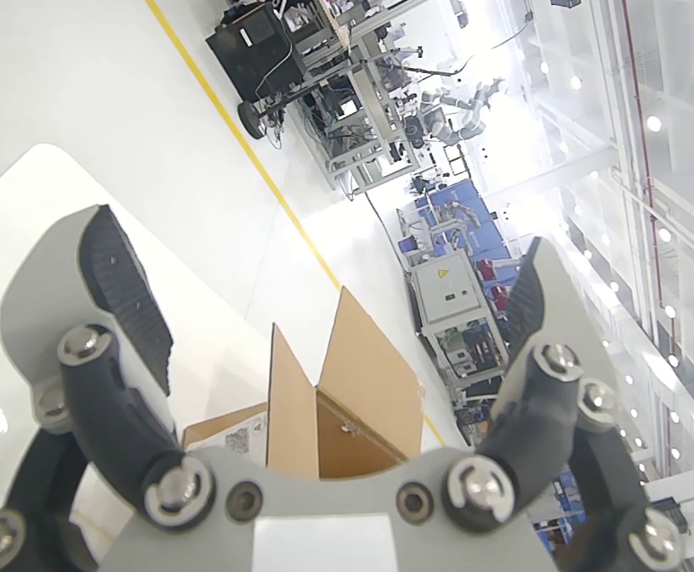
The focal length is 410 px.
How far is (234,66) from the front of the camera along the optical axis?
2.566m

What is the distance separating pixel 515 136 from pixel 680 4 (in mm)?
2948

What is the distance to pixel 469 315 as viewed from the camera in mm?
4549

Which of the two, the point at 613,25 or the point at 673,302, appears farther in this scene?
the point at 673,302

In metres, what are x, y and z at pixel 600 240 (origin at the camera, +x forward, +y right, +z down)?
(7.038, 4.428, -0.766)

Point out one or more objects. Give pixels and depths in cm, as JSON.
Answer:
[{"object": "box", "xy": [366, 388], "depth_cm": 53.7}]

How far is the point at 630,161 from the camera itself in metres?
5.655

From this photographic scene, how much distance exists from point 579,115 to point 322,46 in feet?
16.876

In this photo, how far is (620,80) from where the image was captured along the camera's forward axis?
512.1cm

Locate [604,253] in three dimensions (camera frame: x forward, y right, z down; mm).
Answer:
(7086, 4513, -546)

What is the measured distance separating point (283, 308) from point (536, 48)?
6691mm

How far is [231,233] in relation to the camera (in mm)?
2094

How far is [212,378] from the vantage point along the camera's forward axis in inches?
22.09

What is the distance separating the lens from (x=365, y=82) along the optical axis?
3.246 m

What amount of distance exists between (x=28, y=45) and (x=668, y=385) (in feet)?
28.297

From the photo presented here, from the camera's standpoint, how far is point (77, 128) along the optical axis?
4.307ft

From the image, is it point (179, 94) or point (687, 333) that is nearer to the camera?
point (179, 94)

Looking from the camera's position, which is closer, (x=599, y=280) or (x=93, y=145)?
(x=93, y=145)
